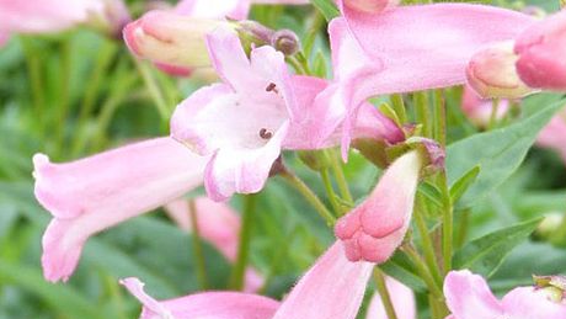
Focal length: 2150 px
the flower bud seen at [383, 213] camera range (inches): 13.6
